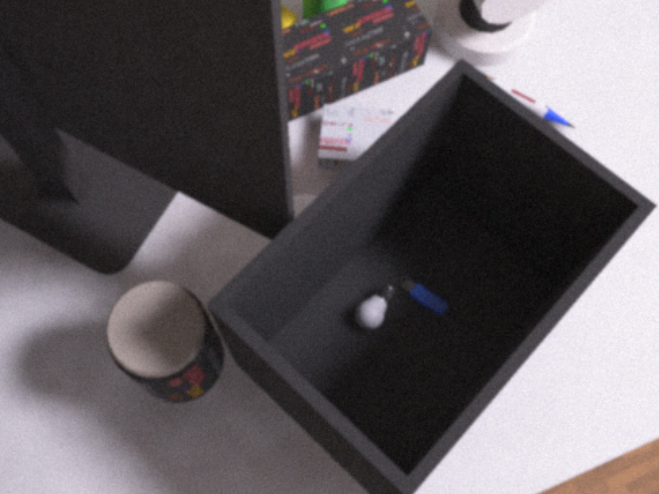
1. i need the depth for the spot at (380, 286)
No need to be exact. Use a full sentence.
The camera's distance to the spot at (380, 286) comes out to 78 centimeters.
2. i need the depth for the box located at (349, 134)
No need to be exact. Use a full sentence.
The camera's distance to the box located at (349, 134) comes out to 82 centimeters.
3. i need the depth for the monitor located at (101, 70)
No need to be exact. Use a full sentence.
The camera's distance to the monitor located at (101, 70) comes out to 51 centimeters.
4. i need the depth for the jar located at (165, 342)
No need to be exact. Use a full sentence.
The camera's distance to the jar located at (165, 342) comes out to 62 centimeters.
